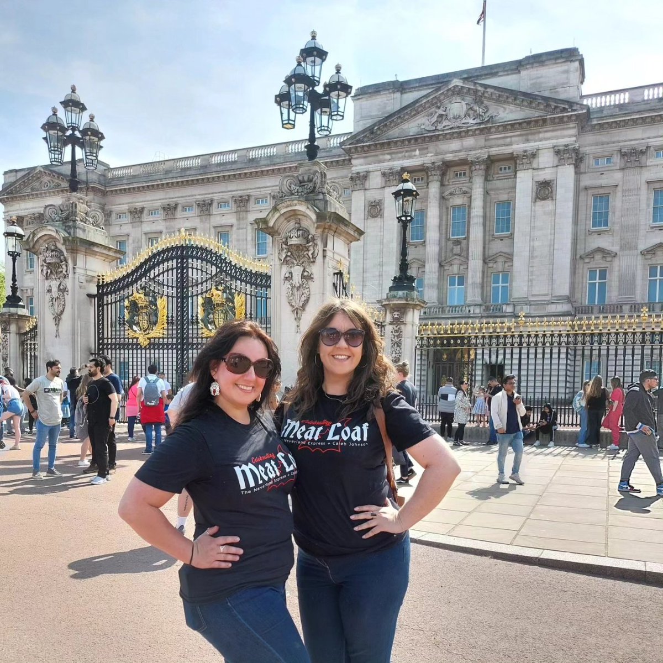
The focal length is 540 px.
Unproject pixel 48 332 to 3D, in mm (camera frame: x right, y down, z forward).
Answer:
(-7105, 35, 13648)

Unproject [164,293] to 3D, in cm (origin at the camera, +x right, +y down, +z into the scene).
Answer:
(-420, -97, 1373)

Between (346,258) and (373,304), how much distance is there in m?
18.9

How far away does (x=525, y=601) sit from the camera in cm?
436

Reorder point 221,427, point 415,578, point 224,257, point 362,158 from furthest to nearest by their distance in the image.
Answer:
1. point 362,158
2. point 224,257
3. point 415,578
4. point 221,427

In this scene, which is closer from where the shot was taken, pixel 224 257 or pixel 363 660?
pixel 363 660

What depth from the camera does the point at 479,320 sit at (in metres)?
33.2

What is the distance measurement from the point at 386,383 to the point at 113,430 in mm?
7406

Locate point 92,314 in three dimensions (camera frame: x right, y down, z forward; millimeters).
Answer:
(-6105, -431, 13898)

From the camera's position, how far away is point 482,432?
14.3m

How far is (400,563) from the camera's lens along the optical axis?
2275 millimetres

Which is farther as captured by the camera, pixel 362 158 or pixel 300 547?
pixel 362 158

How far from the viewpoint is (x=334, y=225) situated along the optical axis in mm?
10180

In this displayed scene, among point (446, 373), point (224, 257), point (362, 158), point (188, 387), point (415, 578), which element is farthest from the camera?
point (362, 158)

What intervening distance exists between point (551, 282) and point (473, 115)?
39.3ft

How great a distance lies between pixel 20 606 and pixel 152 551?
1.42 m

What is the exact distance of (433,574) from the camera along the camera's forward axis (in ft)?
16.2

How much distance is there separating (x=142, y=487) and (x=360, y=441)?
2.81 feet

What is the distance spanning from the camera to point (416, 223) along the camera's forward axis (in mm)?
37875

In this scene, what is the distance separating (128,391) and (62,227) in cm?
435

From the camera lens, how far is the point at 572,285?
3428 centimetres

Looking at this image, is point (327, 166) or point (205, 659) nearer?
point (205, 659)

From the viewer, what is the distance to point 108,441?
8.91 meters
